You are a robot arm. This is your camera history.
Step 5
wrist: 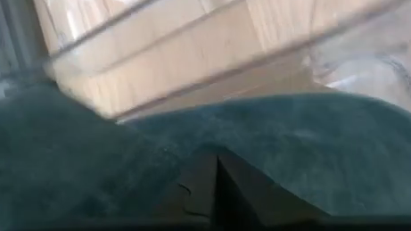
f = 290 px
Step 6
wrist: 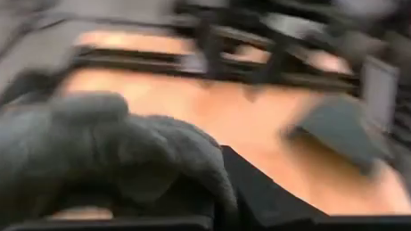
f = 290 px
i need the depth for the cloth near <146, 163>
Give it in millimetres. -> 85mm
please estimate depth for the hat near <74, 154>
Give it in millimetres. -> 84mm
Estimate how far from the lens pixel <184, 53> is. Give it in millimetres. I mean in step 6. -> 768mm
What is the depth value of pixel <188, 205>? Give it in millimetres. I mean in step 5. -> 63mm
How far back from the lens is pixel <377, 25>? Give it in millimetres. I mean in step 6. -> 656mm
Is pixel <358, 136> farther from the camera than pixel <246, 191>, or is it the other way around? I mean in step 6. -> Pixel <358, 136>
